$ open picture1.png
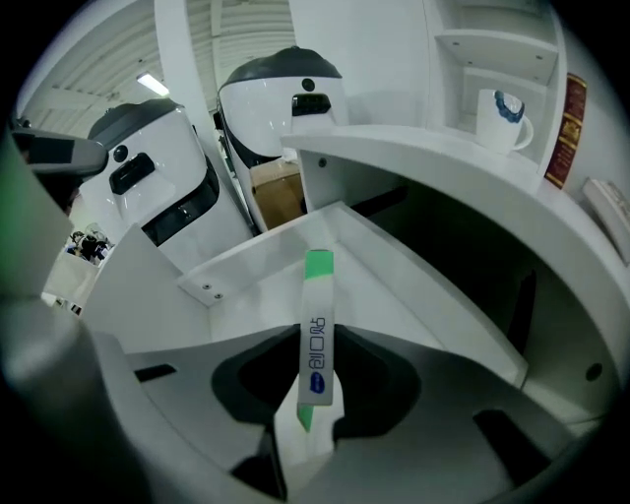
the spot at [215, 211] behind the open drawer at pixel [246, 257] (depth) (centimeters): 32.0
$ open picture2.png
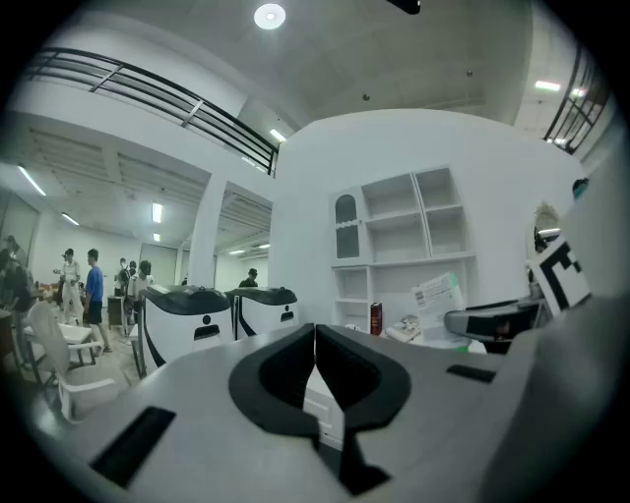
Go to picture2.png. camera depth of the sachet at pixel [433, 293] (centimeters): 17.7
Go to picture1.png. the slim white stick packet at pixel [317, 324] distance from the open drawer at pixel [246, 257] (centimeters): 16.9
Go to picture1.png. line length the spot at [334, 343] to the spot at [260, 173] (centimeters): 38.2
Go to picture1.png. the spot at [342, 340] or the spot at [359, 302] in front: spot at [342, 340]
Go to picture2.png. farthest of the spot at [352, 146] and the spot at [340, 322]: spot at [352, 146]
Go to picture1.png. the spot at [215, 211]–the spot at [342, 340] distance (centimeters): 67.1
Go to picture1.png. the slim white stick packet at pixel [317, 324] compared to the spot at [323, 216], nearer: slim white stick packet at pixel [317, 324]
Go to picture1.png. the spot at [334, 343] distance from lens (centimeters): 9.5
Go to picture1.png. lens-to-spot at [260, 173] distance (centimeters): 32.9
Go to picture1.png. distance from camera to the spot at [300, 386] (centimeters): 8.1
